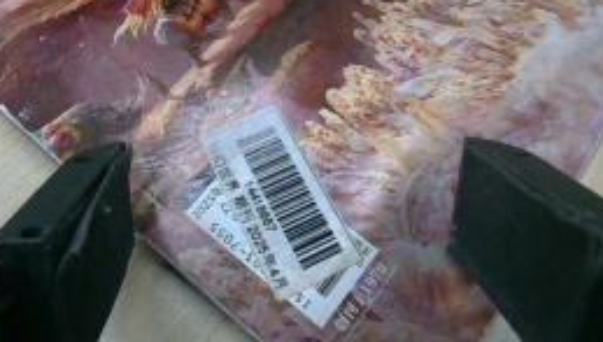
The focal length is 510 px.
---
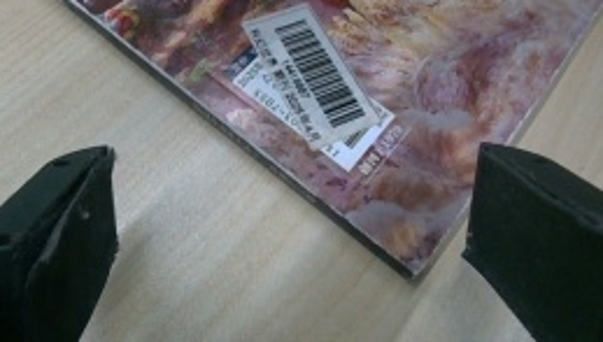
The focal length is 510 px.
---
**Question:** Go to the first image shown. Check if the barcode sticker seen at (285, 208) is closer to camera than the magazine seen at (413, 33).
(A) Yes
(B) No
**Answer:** (A) Yes

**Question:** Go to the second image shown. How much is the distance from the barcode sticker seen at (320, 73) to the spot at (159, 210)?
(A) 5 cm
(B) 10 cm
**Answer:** (A) 5 cm

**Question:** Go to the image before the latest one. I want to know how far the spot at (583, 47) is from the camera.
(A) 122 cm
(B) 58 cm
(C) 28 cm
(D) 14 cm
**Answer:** (D) 14 cm

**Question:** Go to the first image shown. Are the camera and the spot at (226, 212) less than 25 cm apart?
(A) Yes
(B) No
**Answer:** (A) Yes

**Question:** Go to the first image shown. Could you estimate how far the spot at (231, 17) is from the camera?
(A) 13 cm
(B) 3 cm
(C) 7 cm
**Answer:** (A) 13 cm

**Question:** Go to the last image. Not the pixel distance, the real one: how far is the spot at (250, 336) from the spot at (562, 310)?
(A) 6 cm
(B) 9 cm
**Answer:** (A) 6 cm

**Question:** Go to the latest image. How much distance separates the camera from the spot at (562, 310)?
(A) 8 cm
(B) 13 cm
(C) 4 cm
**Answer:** (A) 8 cm

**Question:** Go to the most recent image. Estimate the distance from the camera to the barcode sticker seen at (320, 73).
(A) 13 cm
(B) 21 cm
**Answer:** (A) 13 cm

